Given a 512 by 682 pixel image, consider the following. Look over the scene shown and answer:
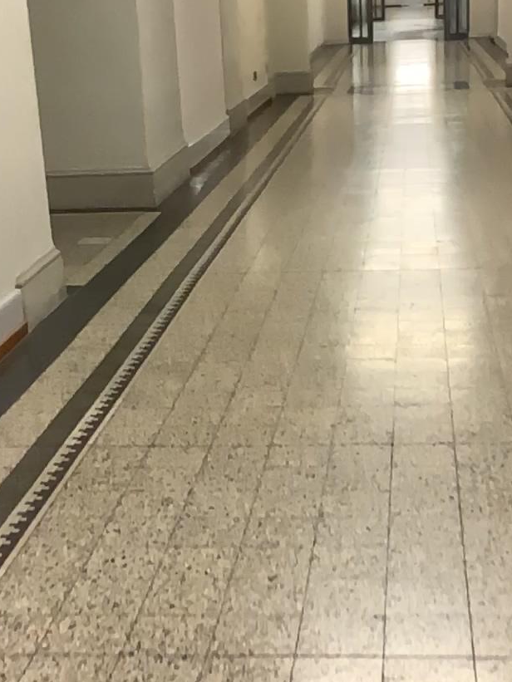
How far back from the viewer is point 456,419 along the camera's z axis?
14.6ft

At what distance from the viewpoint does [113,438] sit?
444 centimetres

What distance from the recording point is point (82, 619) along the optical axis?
3.19 meters

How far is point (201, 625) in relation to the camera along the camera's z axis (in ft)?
10.3

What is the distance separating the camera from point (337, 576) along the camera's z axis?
3.37 m
